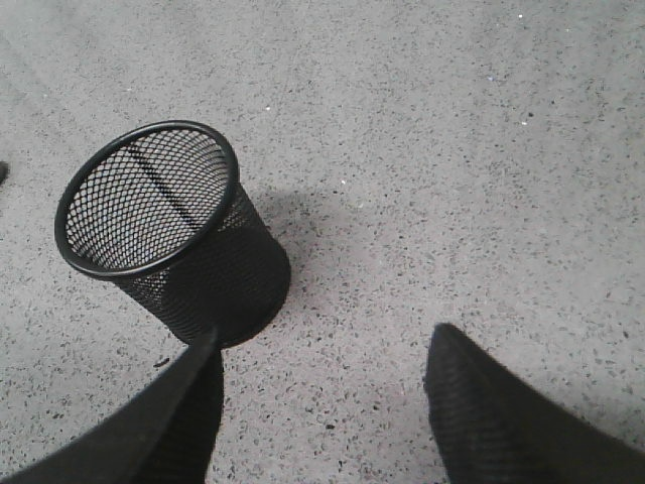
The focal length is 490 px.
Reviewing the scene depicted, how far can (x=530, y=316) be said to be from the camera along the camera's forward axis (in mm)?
250

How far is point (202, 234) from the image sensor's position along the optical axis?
208 mm

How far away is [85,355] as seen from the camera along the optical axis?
0.30m

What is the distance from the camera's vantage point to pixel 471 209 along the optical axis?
293 millimetres

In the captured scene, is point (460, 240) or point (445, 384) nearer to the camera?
point (445, 384)

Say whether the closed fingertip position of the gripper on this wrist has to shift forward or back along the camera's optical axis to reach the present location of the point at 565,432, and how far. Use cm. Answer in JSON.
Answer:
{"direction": "back", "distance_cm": 4.7}

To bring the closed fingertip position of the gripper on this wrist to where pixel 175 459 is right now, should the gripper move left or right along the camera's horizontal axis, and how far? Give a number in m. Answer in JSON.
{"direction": "left", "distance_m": 0.025}

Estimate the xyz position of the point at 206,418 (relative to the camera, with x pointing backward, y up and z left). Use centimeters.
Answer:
(-9.7, -3.7, 2.3)

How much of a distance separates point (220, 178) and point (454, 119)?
0.17m

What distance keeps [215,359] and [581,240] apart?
229 mm

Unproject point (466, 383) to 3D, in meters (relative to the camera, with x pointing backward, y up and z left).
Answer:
(-0.089, -0.027, -0.025)

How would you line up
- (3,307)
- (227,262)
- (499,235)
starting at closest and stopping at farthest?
(227,262)
(499,235)
(3,307)

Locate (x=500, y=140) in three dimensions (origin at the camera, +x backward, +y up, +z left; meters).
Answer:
(-0.316, 0.058, -0.111)

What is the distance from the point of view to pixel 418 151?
0.33 meters

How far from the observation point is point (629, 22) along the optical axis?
1.132 feet

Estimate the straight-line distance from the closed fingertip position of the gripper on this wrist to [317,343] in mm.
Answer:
155

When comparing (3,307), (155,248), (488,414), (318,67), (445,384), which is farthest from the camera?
(318,67)

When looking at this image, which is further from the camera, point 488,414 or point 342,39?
point 342,39

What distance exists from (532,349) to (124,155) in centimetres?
22.6

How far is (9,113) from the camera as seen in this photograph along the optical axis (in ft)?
1.57

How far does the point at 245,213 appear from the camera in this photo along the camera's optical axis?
0.780ft

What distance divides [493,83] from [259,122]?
6.81 inches

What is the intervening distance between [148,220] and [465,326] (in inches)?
7.34

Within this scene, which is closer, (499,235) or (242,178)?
(499,235)

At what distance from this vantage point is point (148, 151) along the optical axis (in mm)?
262

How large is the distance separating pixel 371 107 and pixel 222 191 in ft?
0.46

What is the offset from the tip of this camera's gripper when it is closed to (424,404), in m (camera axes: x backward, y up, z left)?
(-0.122, -0.052, -0.047)
